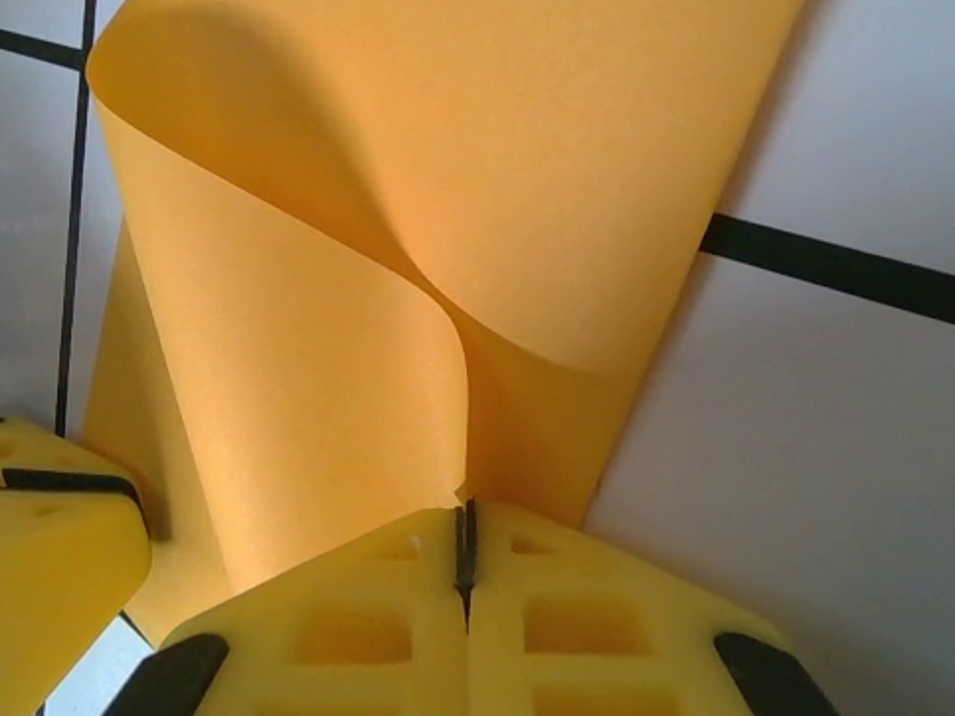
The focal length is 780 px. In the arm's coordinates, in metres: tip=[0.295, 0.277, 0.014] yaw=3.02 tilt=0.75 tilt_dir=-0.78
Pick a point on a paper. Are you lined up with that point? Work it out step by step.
Paper: pixel (471, 78)
Spot straight below the gripper: (487, 540)
Error right in the picture ≈ 0.002 m
Error up in the picture ≈ 0.056 m
Picture right, in the arm's axes = (cos(yaw), sin(yaw)) = (cos(3.02), sin(3.02)) = (-0.993, 0.121)
Picture up, in the arm's axes = (-sin(yaw), cos(yaw)) = (-0.121, -0.993)
Move = error right × picture right + error up × picture up = 0.002 × (-0.993, 0.121) + 0.056 × (-0.121, -0.993) = (-0.009, -0.055) m
New position = tip + move = (0.295, 0.277) + (-0.009, -0.055) = (0.286, 0.222) m
Length of the move = √((-0.009)² + (-0.055)²) = 0.056 m
Lined up (within 0.02 m)? 0.056 ≥ 0.02, so no
